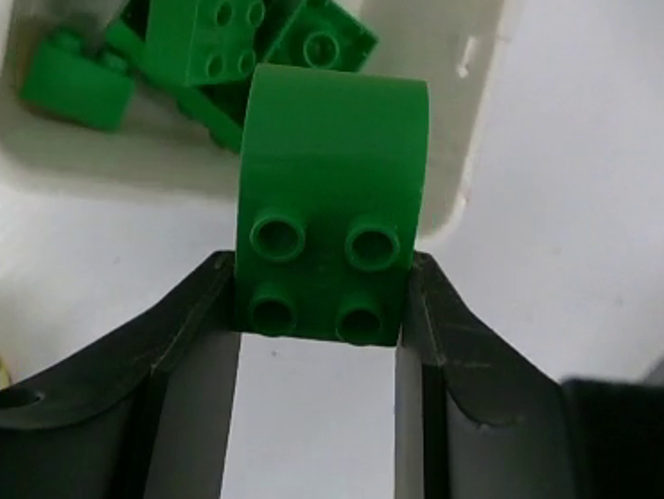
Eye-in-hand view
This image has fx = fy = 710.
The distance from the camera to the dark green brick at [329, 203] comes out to 122mm.
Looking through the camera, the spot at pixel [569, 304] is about 388mm away.
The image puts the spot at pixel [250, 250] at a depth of 126mm.
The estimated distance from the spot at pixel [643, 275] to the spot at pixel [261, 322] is 335mm.
